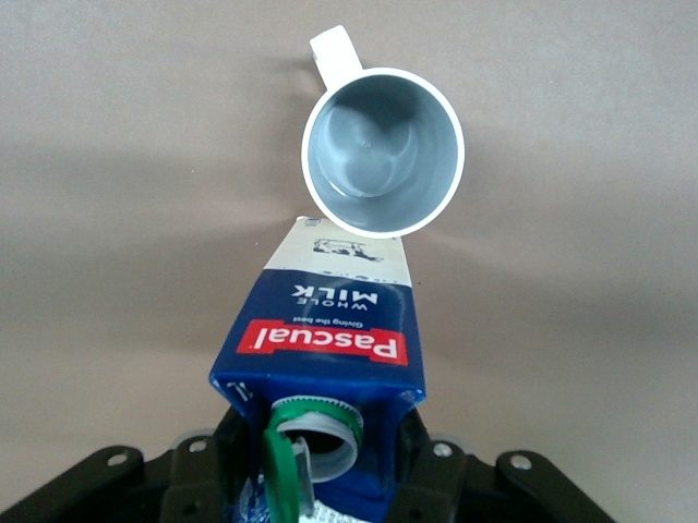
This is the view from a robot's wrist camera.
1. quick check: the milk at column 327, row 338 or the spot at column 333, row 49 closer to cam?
milk at column 327, row 338
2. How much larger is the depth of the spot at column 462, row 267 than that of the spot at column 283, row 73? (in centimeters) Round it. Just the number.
5
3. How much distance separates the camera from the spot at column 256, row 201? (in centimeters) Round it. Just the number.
31
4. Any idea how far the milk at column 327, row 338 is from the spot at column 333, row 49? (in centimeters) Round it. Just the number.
14
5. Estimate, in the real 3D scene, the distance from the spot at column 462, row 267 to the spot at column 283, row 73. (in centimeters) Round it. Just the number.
19
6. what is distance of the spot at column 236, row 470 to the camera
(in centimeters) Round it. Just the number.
12
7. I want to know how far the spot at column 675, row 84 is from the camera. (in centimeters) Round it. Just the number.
29
